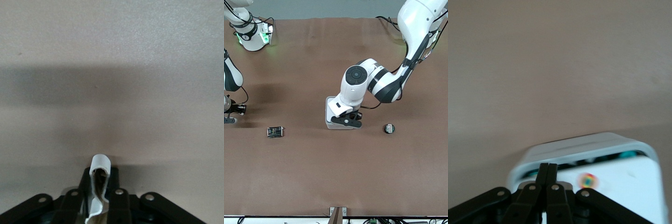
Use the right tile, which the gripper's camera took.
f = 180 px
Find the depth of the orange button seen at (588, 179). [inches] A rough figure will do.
7 inches.
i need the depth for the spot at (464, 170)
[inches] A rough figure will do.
11 inches.
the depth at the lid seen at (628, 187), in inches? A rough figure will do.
7 inches.
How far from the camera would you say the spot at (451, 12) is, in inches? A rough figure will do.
11 inches.
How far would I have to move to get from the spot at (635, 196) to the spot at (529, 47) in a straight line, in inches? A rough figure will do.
10 inches.
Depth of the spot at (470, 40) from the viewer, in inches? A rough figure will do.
11 inches.
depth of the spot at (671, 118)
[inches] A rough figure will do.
11 inches.
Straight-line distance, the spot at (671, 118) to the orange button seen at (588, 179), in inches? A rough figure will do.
8 inches.
